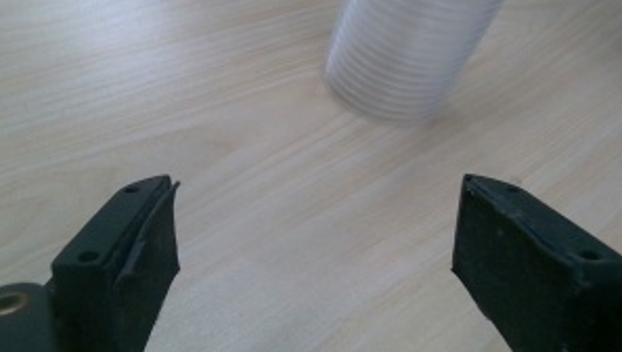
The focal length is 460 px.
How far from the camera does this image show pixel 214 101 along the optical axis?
0.748 feet

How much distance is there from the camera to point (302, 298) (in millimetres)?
176

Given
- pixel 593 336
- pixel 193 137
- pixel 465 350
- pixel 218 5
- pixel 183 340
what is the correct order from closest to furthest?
pixel 593 336
pixel 183 340
pixel 465 350
pixel 193 137
pixel 218 5

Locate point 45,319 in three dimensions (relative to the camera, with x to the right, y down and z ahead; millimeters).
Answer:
(-37, 20, 60)

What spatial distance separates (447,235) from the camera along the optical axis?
0.692 ft

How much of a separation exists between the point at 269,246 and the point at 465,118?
0.475 ft

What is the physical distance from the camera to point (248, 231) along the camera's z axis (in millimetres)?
188

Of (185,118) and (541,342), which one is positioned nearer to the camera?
(541,342)

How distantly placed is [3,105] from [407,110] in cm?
19.8

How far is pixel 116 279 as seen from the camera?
0.068 meters

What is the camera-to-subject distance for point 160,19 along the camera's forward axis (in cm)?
25.8

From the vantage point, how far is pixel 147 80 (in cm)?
22.7

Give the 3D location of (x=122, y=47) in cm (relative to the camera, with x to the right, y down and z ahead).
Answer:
(-10.2, -7.0, 23.7)

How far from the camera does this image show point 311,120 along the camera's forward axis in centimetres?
23.6

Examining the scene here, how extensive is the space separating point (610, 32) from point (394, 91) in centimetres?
24.2

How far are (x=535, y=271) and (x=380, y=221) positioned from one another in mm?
129

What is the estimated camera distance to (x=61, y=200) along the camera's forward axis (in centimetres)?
17.6

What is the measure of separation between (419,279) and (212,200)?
93 millimetres

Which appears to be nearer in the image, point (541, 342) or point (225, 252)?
point (541, 342)

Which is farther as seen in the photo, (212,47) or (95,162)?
(212,47)

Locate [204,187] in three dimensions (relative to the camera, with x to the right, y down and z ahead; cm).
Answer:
(-4.7, 0.5, 19.6)

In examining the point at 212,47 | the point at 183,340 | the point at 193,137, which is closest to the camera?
the point at 183,340
